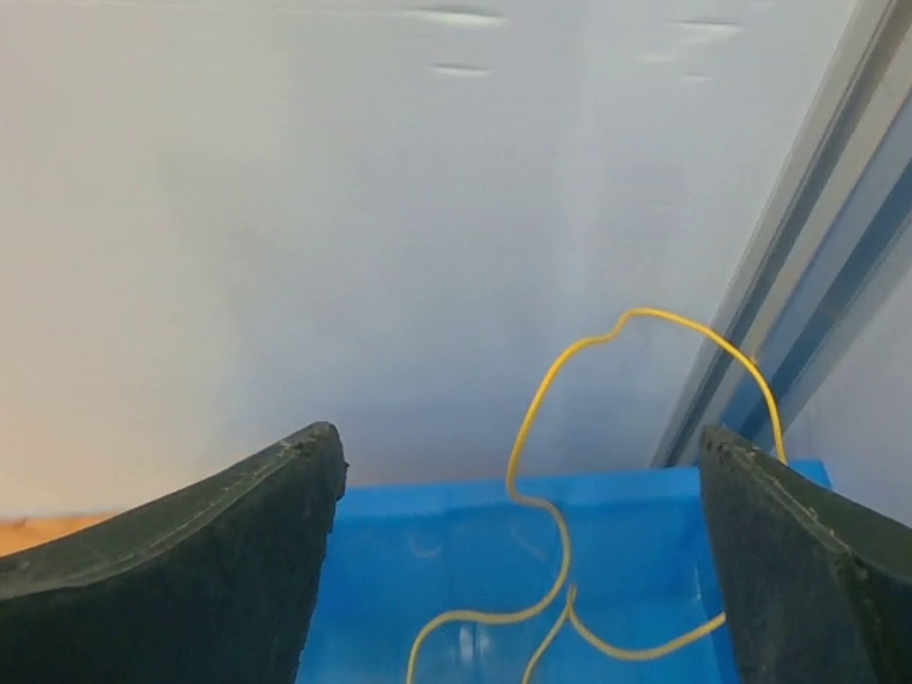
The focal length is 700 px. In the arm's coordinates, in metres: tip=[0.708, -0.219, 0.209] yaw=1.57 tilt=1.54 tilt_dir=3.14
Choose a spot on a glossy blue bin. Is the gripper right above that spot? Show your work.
Glossy blue bin: at (436, 548)
Spot straight below the gripper: (488, 664)
Gap right in the picture ≈ -0.021 m
Gap up in the picture ≈ 0.016 m
Picture right, in the arm's axes = (cos(yaw), sin(yaw)) = (cos(1.57), sin(1.57)) = (0.001, 1.000)
Picture up, in the arm's axes = (-sin(yaw), cos(yaw)) = (-1.000, 0.001)
Move = gap right × picture right + gap up × picture up = -0.021 × (0.001, 1.000) + 0.016 × (-1.000, 0.001) = (-0.016, -0.021) m
Target = tip + move = (0.708, -0.219) + (-0.016, -0.021) = (0.692, -0.240) m
Length of the move = √((-0.016)² + (-0.021)²) = 0.026 m
Lined up (within 0.02 m)? 0.026 ≥ 0.02, so no
